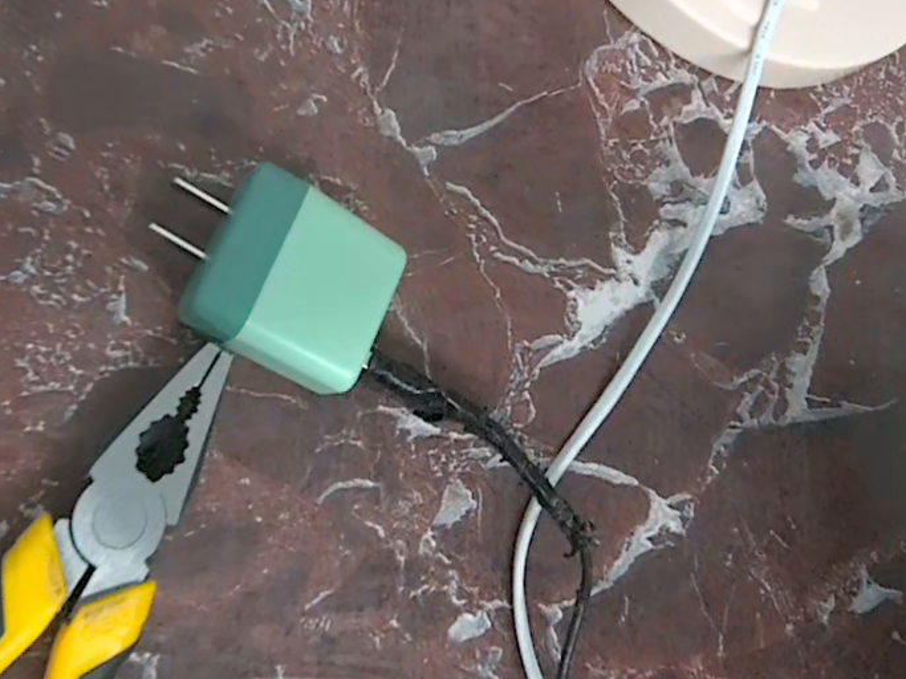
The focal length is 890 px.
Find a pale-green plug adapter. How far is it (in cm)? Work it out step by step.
Position in the image: (296, 279)
Opposite edges: (212, 237), (379, 326)
Size in the image = sqrt((379 - 212)^2 + (326 - 237)^2) = 189 px
Actual size ≈ 4.6 cm
Depth = focal length * actual size / size in the image = 890 * 4.6 / 189 = 21.7 cm
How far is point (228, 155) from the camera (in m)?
0.246
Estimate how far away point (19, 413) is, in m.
0.215
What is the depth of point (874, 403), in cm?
32.8
